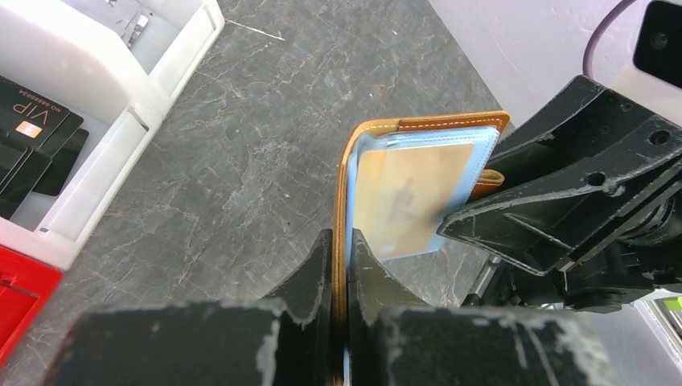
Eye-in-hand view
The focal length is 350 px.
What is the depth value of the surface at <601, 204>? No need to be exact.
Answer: Looks like 18 cm.
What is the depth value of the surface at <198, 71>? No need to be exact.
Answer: Looks like 32 cm.
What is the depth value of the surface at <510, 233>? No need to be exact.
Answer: Looks like 20 cm.
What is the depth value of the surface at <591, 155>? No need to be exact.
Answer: Looks like 20 cm.
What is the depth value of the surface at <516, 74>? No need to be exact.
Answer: Looks like 61 cm.
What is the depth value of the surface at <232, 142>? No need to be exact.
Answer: Looks like 32 cm.
